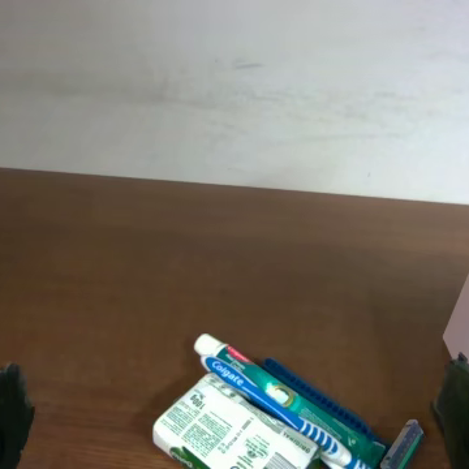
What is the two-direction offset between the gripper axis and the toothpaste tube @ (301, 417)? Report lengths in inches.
Right: 1.6 in, down: 5.9 in
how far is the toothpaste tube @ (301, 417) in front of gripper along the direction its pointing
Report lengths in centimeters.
Roughly 12.0 cm
